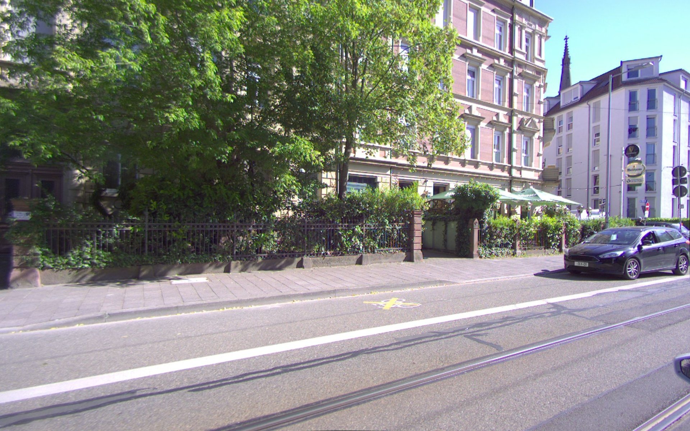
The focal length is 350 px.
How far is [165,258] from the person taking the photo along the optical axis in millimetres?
8259

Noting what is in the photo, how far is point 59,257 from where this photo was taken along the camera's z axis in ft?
23.8

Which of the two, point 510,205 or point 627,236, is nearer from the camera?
point 627,236

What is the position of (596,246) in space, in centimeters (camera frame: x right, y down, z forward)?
(743, 82, 1058)

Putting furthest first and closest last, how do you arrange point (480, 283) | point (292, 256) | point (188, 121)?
1. point (292, 256)
2. point (480, 283)
3. point (188, 121)

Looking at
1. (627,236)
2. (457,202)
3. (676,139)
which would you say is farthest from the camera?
(676,139)

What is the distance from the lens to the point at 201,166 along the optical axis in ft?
29.0

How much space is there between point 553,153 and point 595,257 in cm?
4262

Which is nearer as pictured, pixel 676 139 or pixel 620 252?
pixel 620 252

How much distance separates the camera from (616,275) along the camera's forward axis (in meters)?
10.3

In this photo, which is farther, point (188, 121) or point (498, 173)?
point (498, 173)

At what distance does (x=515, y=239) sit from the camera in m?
14.8

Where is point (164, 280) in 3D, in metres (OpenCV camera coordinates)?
(-3.97, 1.29, 7.66)

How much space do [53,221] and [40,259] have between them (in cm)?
77

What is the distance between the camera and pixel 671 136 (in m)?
38.2

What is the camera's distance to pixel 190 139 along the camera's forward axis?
756 cm

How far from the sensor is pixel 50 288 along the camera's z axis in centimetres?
675

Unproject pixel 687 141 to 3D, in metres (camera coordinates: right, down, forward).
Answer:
(39.06, -8.46, 40.63)

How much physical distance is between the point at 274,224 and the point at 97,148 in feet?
13.8

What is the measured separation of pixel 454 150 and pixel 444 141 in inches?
83.2

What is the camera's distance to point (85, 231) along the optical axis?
760 cm

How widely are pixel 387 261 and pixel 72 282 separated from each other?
7.94 m

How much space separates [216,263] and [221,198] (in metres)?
1.59
